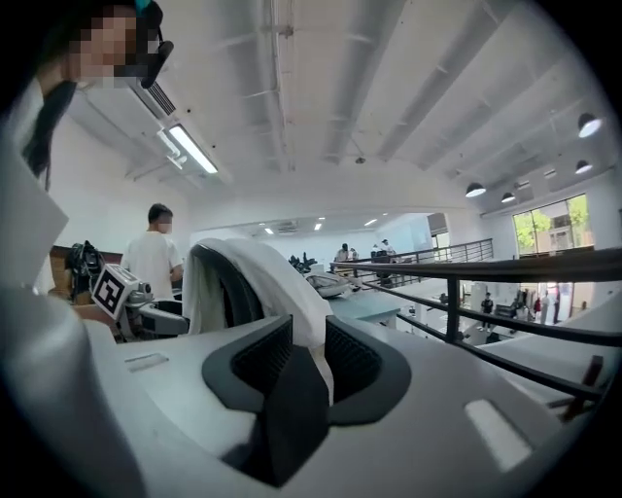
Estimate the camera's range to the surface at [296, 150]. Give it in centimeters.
It's about 294.6 cm away.
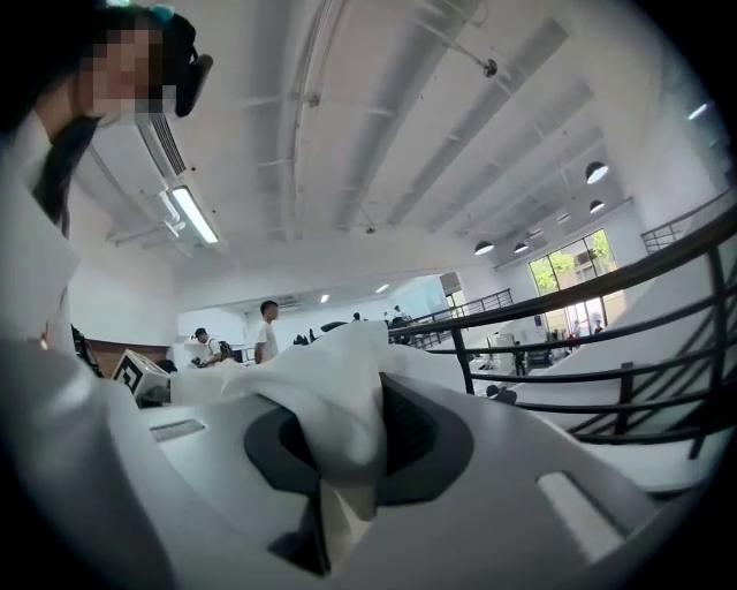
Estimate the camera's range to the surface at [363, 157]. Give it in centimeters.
It's about 245.3 cm away.
